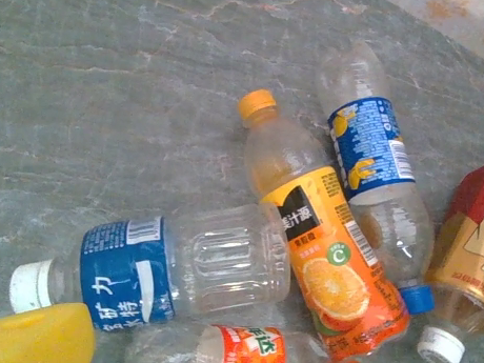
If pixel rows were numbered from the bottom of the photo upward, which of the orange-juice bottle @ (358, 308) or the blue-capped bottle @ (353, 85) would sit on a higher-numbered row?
the blue-capped bottle
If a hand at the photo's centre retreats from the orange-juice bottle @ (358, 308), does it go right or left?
left
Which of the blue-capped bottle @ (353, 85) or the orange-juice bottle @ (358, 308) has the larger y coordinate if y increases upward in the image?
the blue-capped bottle
